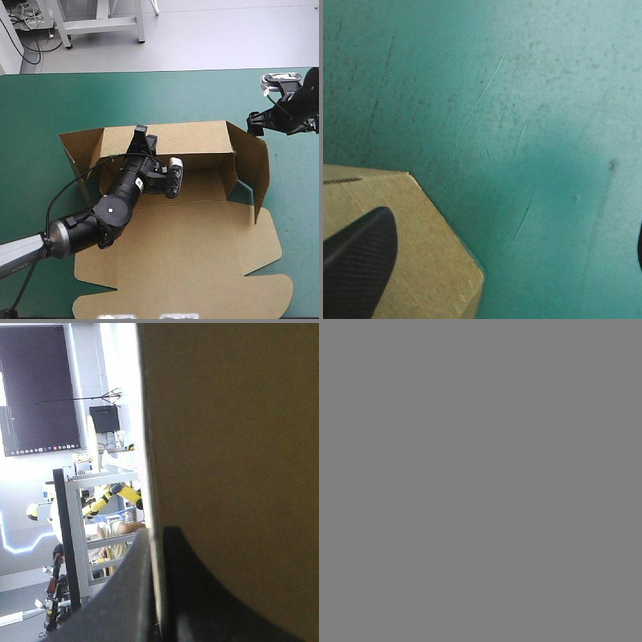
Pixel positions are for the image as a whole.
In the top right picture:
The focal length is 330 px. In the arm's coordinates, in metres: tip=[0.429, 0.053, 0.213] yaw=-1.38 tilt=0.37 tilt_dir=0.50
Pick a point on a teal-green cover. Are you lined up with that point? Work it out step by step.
Teal-green cover: pixel (567, 99)
Going straight down, the gripper lands at: (534, 184)
Gap right in the image ≈ 0.024 m
Gap up in the image ≈ 0.065 m
Image right, in the arm's axes = (cos(yaw), sin(yaw)) = (cos(-1.38), sin(-1.38)) = (0.190, -0.982)
Image up, in the arm's axes = (-sin(yaw), cos(yaw)) = (0.982, 0.190)
Move = gap right × image right + gap up × image up = 0.024 × (0.190, -0.982) + 0.065 × (0.982, 0.190) = (0.068, -0.011) m
New position = tip + move = (0.429, 0.053) + (0.068, -0.011) = (0.497, 0.042) m
Length of the move = √(0.068² + (-0.011)²) = 0.069 m
Lined up (within 0.02 m)? 0.069 ≥ 0.02, so no
